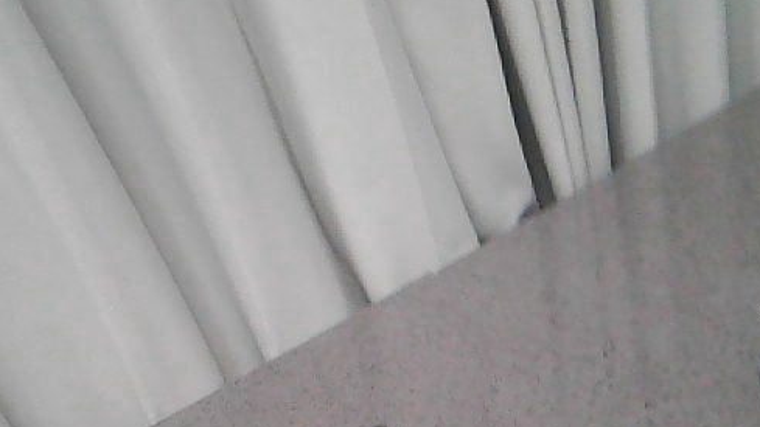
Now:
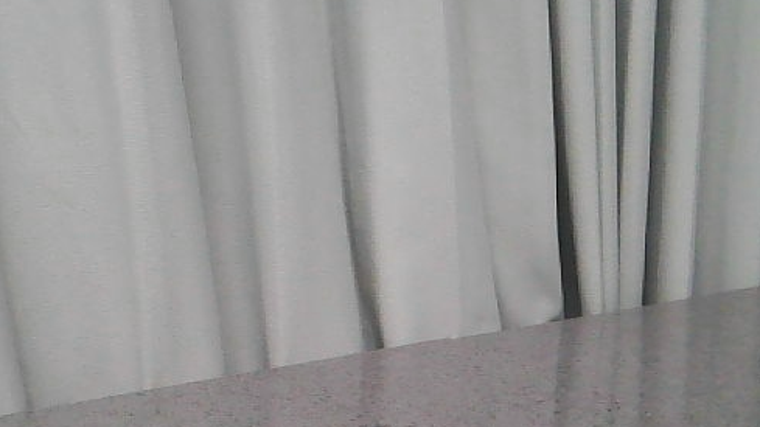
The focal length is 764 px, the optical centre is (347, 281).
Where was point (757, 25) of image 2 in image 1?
out of view
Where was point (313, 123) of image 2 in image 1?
[237, 110]
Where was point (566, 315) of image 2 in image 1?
[538, 200]
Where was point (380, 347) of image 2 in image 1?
[365, 301]
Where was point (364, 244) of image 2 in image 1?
[323, 205]
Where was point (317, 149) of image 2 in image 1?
[250, 135]
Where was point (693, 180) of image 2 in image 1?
[648, 22]
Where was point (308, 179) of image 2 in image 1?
[249, 171]
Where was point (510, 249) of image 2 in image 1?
[470, 152]
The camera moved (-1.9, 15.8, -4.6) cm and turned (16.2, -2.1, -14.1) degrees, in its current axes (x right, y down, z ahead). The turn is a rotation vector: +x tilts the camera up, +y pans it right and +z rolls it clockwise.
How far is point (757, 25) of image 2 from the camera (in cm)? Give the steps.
In image 1: out of view, so can't triangulate
Depth ≈ 83.1 cm
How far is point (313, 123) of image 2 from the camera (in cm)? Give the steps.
In image 1: (237, 110)
Lens distortion: small
With the camera's turn undone = (237, 110) rotated by (-16.2, 2.1, 14.1) degrees = (285, 309)
Shift in y = 309 − 123 = 186 px
Pixels from centre = 309 − 281 = 28 px
Depth = (focal length × move down − pixels from centre × move ahead) / shift = (764 × 15.8 − 28 × (-4.6)) / 186 = (12071.2 − (-128.8)) / 186 = 12200 / 186 = 65.6 cm
